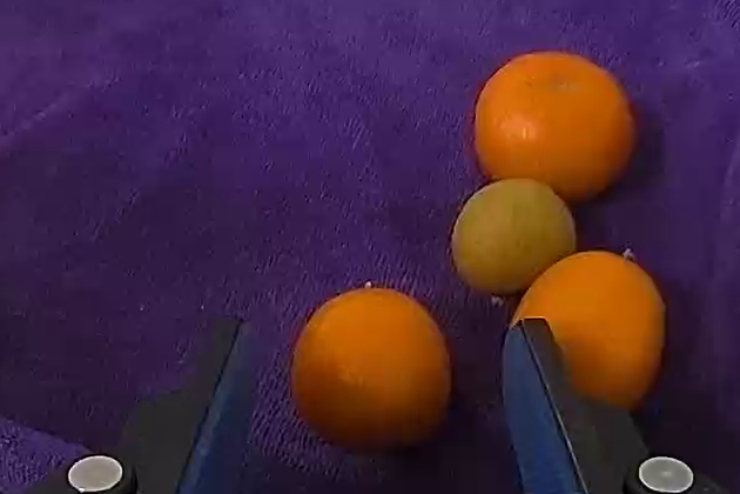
> Width across the orange, please.
1.2 in
> Tell which is farther away: the purple towel or the orange.
the purple towel
> How far away from the viewer does the greenish fruit sit?
5.9 in
